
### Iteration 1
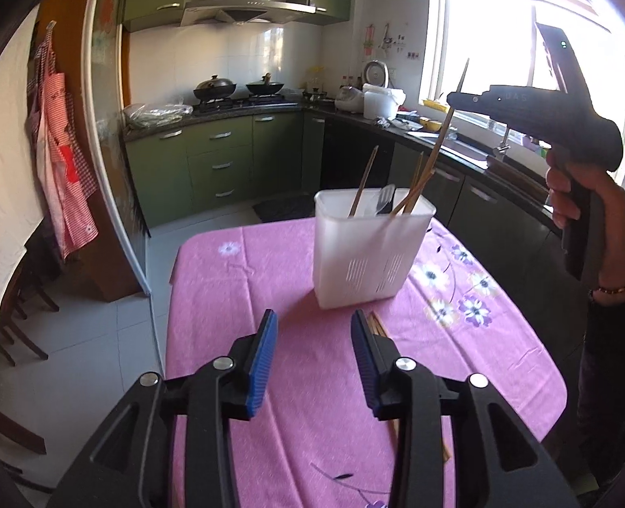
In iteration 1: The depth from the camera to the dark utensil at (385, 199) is 12.5 inches.

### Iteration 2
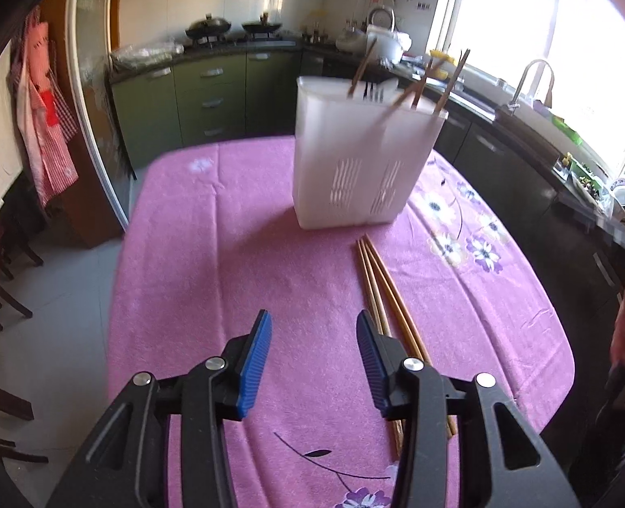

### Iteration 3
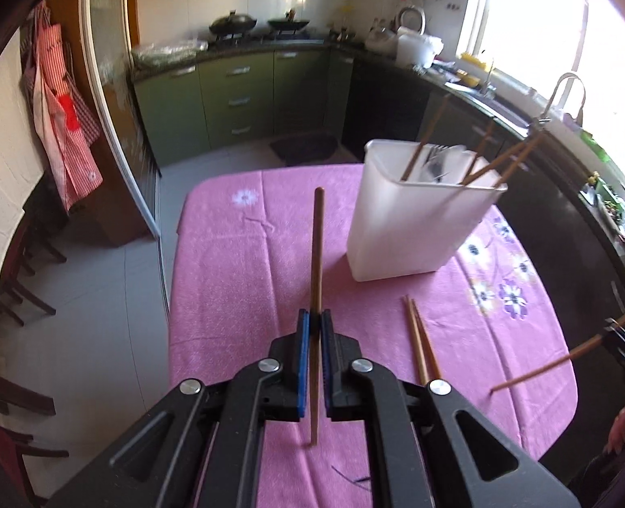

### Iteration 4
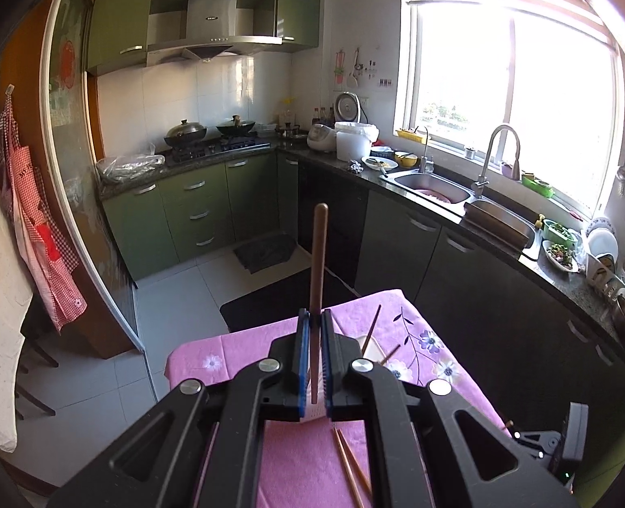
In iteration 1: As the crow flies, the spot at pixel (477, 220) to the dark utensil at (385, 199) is 29.7 inches.
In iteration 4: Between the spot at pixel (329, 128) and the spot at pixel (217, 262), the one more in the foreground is the spot at pixel (329, 128).

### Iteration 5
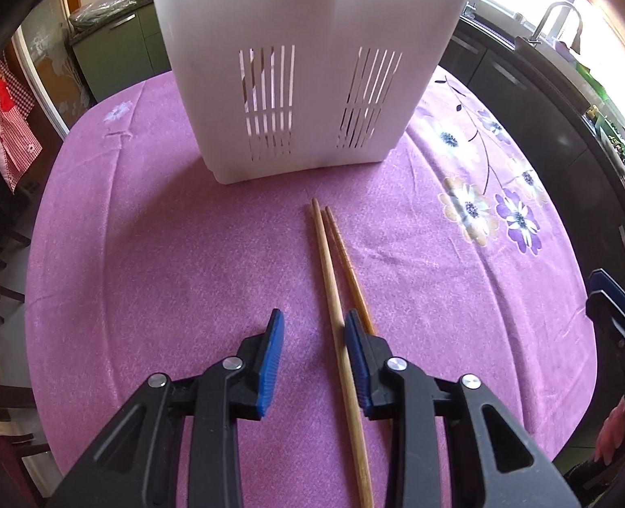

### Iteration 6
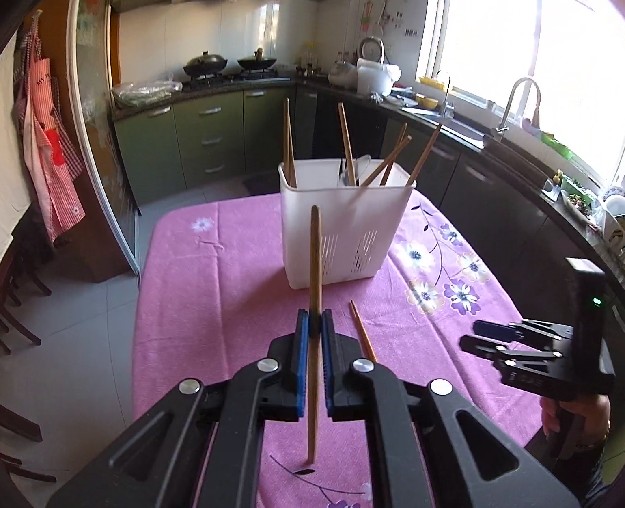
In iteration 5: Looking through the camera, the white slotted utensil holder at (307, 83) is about 3.9 inches away.
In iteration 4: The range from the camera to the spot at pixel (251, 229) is 76.8 inches.
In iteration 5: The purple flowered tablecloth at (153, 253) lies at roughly 5.4 inches from the camera.
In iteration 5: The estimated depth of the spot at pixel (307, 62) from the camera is 3.5 inches.
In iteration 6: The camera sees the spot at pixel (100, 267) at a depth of 40.0 inches.
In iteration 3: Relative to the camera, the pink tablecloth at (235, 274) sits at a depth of 11.6 inches.
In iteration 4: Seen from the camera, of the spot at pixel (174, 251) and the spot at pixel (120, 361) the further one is the spot at pixel (174, 251).
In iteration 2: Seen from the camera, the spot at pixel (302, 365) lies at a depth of 7.7 inches.
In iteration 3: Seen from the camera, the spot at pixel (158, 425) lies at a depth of 1.9 inches.
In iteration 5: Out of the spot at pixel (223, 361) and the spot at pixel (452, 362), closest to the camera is the spot at pixel (223, 361).
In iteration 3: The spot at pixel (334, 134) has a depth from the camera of 67.2 inches.
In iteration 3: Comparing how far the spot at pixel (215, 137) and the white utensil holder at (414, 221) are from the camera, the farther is the spot at pixel (215, 137).
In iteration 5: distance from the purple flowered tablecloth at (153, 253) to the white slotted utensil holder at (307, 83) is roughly 5.3 inches
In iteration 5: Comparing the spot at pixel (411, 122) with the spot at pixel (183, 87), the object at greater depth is the spot at pixel (411, 122).
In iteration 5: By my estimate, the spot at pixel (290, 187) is 6.4 inches from the camera.
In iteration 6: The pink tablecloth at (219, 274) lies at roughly 13.4 inches from the camera.
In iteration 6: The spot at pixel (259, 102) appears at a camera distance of 57.5 inches.
